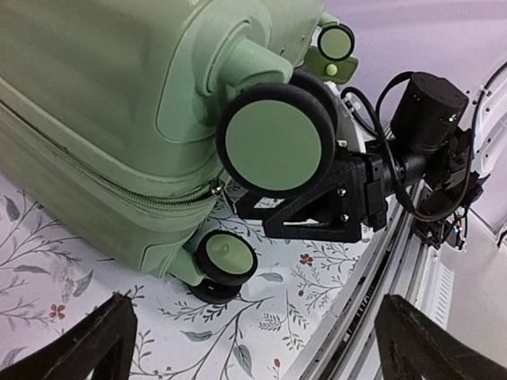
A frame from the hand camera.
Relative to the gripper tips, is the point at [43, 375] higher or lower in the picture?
lower
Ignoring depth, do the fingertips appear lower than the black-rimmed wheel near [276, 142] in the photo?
yes
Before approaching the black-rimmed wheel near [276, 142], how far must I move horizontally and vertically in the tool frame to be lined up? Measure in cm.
0.9 centimetres right / 3.6 centimetres up
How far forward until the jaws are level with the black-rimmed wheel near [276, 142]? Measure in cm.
6.3 centimetres
